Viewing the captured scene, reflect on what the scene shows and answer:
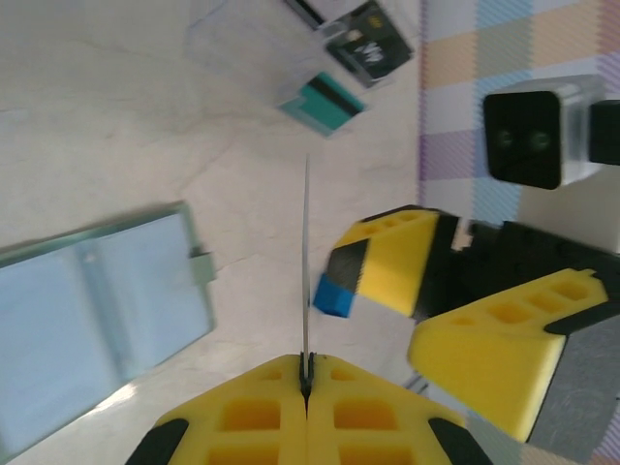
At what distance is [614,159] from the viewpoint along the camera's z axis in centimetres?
14.2

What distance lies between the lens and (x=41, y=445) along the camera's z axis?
0.693 feet

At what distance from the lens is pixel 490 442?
2.157 feet

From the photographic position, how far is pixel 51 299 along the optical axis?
206 mm

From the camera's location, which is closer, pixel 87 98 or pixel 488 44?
pixel 87 98

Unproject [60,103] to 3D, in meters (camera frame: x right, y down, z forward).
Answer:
(-0.139, -0.074, 0.214)

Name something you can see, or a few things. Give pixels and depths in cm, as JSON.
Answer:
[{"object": "dark card", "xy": [373, 48], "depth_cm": 35.4}, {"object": "striped teal card", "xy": [324, 102], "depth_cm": 36.9}]

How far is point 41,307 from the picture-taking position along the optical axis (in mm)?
202

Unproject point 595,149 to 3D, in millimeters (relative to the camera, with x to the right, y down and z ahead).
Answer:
(111, -32, 143)

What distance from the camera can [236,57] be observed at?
0.32m

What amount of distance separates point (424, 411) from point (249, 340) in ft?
0.96

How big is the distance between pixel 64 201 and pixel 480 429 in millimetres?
746

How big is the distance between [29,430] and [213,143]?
0.711 ft

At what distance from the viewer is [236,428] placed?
0.232 feet

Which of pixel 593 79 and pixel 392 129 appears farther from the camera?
pixel 392 129

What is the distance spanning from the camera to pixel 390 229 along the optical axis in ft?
0.62

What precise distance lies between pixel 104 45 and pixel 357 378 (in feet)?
0.83
